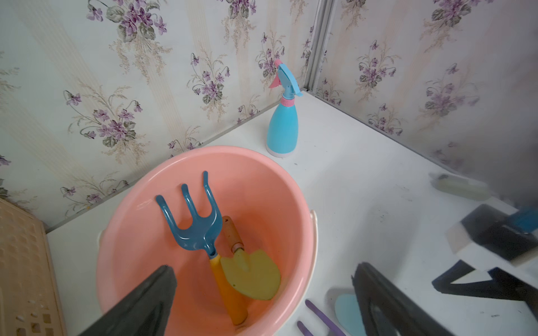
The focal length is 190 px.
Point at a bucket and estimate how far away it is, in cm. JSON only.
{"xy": [256, 193], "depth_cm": 29.6}
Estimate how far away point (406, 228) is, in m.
0.403
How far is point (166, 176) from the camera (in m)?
0.246
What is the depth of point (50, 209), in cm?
37.4
